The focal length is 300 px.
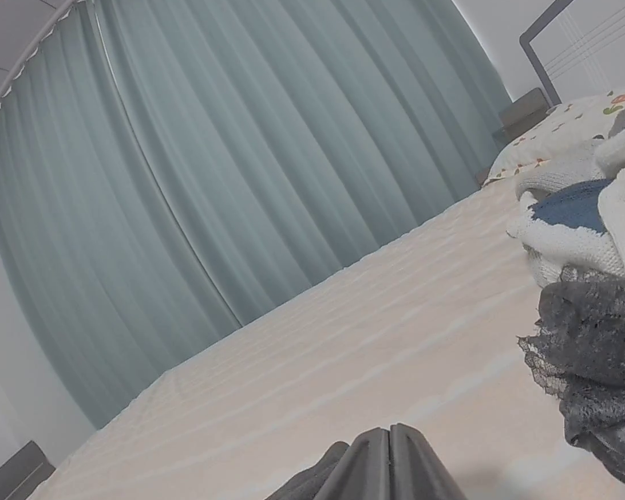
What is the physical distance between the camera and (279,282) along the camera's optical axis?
1368 millimetres

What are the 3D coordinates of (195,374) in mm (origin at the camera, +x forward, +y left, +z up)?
(766, 331, -328)

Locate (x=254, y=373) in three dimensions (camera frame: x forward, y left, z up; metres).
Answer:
(0.452, 0.096, -0.192)

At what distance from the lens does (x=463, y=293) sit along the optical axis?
0.895 feet

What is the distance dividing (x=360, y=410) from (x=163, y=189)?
1511 millimetres

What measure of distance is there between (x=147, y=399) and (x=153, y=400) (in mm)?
108

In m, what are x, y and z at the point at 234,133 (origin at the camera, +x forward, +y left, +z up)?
(1.338, 0.368, 0.530)

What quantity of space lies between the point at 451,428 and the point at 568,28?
4.022 ft

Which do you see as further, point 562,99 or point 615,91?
point 562,99

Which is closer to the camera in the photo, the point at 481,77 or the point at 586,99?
the point at 586,99

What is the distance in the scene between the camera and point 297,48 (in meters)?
1.256

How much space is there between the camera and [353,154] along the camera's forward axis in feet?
4.179

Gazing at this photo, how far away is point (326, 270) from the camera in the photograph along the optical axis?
52.35 inches

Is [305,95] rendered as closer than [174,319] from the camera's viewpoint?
Yes

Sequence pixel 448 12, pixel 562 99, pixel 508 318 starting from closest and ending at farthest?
pixel 508 318
pixel 562 99
pixel 448 12

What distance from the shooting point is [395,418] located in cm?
16.8

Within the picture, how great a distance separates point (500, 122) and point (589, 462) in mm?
1546

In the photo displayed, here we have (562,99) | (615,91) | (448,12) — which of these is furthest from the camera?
(448,12)

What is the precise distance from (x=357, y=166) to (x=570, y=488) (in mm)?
1303

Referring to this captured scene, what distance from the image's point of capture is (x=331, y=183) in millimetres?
1296

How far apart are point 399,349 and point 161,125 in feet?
5.226

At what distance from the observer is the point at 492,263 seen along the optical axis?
0.296 meters

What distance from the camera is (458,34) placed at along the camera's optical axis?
45.67 inches
